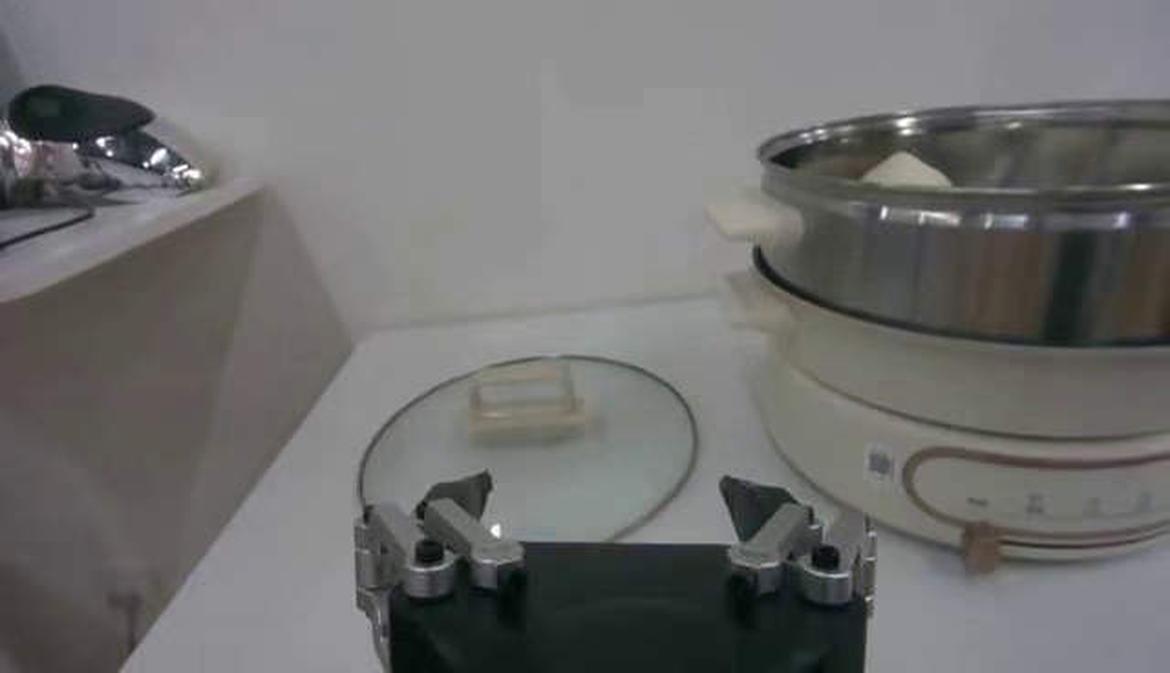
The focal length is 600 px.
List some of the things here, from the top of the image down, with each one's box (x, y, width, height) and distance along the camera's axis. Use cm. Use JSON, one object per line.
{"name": "stainless steel steamer pot", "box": [739, 101, 431, 246], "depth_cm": 25.4}
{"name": "white electric cooker", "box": [707, 101, 463, 470], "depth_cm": 28.7}
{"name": "glass pot lid", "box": [358, 355, 340, 186], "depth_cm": 49.0}

